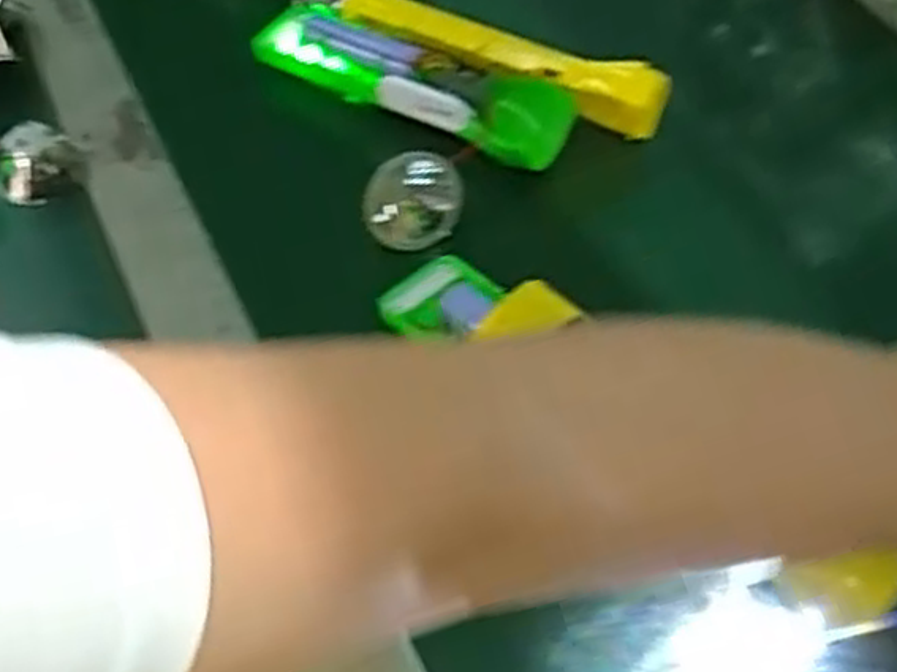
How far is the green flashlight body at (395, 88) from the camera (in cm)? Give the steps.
Edges: (258, 33), (569, 138)
Physical size ~ 16.6 cm
Apparent size = sqrt((569 - 258)**2 + (138 - 33)**2) = 328 px
Focal length ~ 1090 px
Depth = focal length * physical size / apparent size = 1090 * 16.6 / 328 = 55.2 cm
